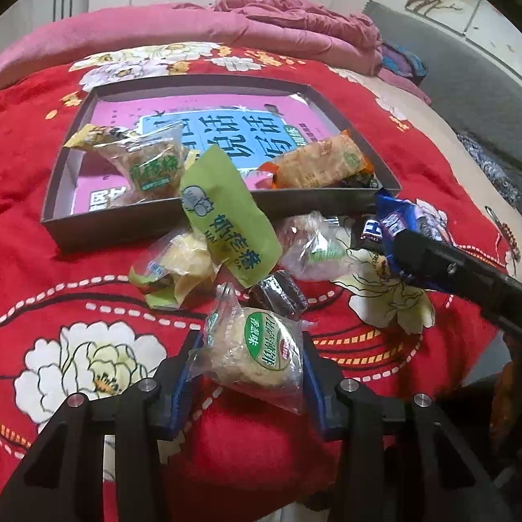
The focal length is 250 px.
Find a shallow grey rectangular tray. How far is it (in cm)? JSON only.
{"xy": [111, 226], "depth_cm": 13.5}
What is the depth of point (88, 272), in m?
0.133
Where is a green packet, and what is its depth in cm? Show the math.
Pixel: (219, 204)
Endpoints: (193, 163), (264, 277)
Apparent size = sqrt((264 - 193)^2 + (277 - 163)^2) = 134 px
True size ≈ 7.6 cm
Distance = focal length * true size / apparent size = 250 * 7.6 / 134 = 14.2 cm
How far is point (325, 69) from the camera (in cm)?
41.3
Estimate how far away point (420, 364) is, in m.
0.149
